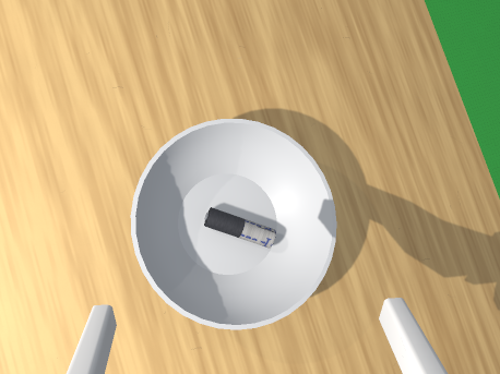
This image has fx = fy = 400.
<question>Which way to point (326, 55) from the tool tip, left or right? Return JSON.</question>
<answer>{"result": "right"}</answer>
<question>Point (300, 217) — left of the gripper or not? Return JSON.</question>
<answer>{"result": false}</answer>
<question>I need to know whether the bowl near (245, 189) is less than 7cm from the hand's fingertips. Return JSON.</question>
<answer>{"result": false}</answer>
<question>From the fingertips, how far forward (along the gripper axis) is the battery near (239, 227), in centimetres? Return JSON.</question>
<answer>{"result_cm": 12}</answer>
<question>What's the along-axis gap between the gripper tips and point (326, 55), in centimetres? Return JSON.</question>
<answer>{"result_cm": 24}</answer>
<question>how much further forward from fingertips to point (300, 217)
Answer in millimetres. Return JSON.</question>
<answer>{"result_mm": 136}</answer>
